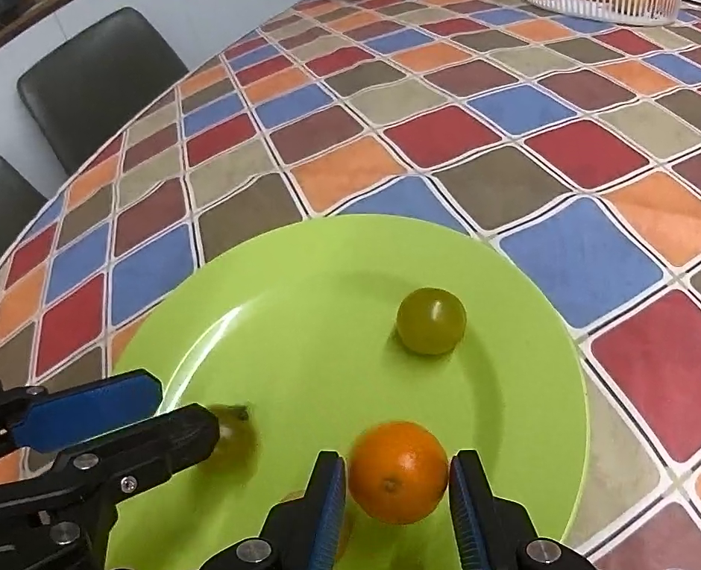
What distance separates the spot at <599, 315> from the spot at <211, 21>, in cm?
141.2 centimetres
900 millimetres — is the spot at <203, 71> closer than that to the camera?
yes
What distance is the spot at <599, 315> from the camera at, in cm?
19.2 centimetres
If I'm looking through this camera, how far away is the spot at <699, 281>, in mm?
189 millimetres
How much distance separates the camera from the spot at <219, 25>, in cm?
123.0 centimetres
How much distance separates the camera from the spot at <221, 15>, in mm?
1222 millimetres
